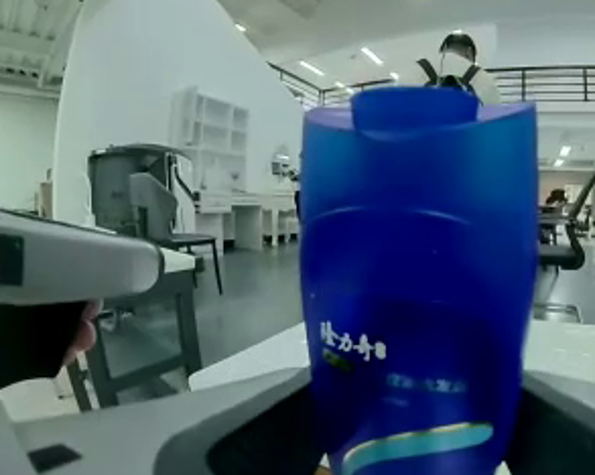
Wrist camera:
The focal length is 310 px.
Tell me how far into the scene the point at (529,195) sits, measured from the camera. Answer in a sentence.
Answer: The camera is separated from the point at (529,195) by 0.051 m.
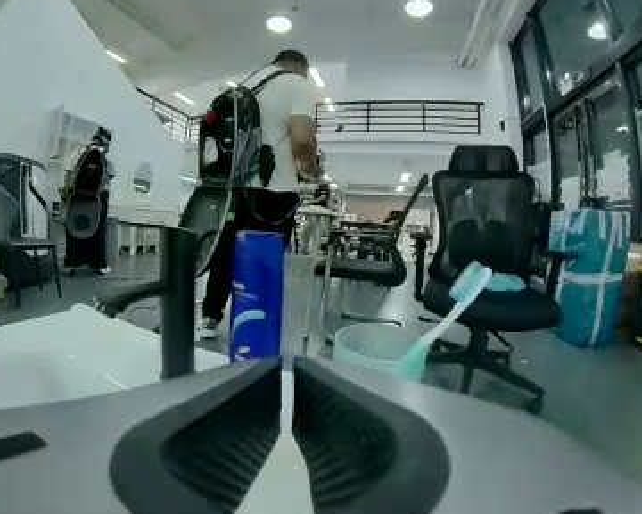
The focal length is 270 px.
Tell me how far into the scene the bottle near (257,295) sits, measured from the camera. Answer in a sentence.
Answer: The camera is separated from the bottle near (257,295) by 0.238 m.
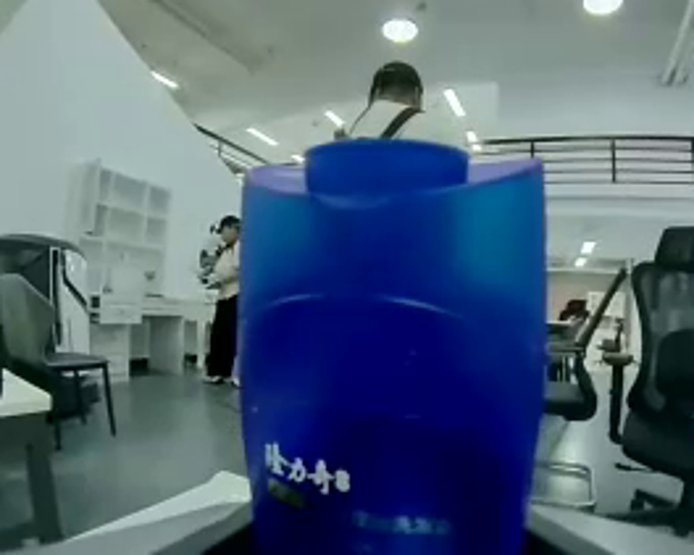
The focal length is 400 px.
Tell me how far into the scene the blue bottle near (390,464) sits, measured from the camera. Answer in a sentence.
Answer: The camera is separated from the blue bottle near (390,464) by 0.060 m.
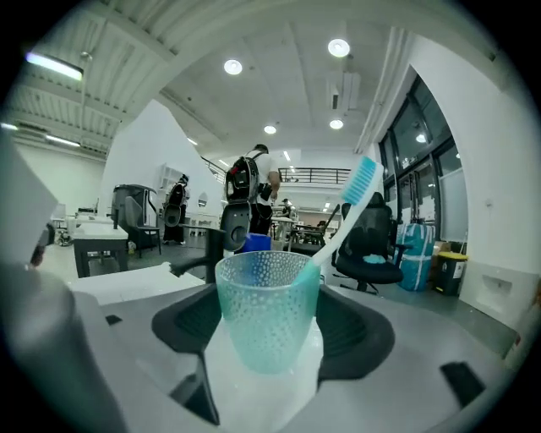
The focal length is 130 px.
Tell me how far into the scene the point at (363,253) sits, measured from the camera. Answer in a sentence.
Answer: The camera is separated from the point at (363,253) by 1.035 m.
